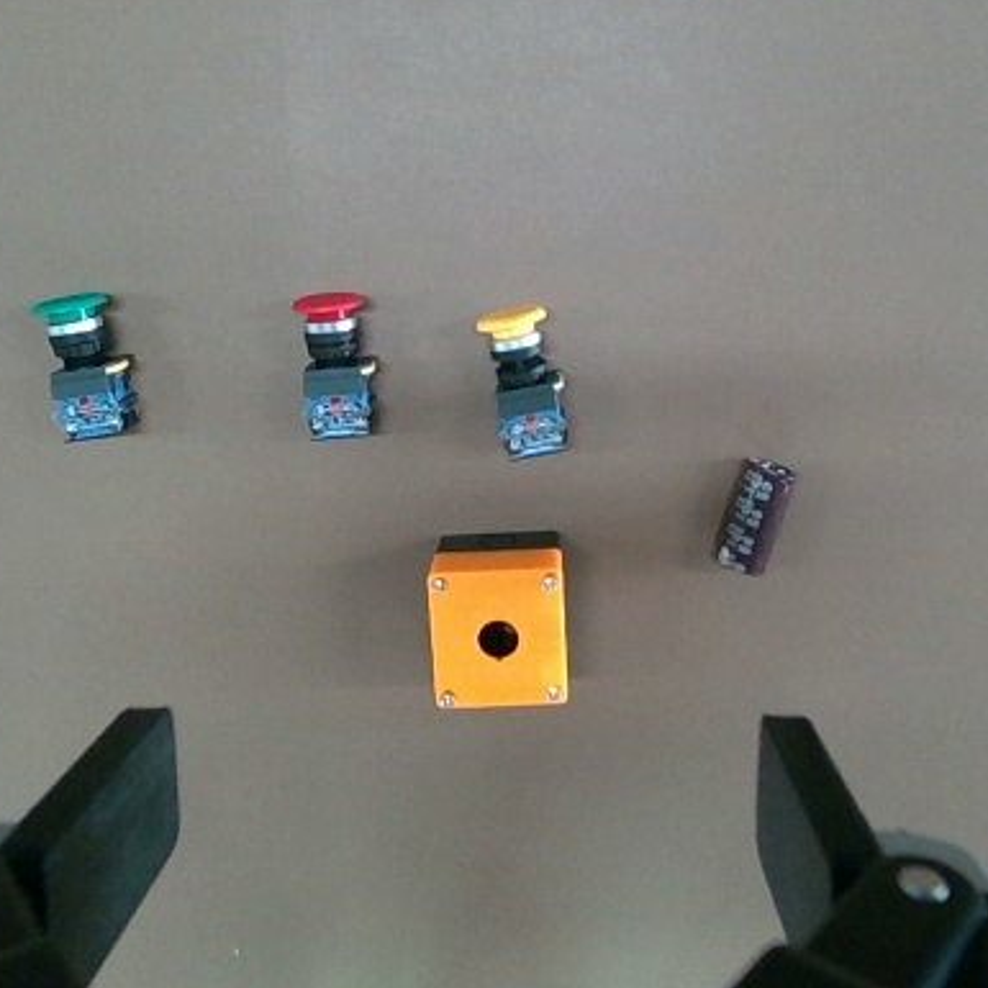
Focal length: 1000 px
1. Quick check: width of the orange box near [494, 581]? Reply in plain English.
7.1 centimetres
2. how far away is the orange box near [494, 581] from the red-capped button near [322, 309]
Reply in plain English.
Looks like 17.2 centimetres.
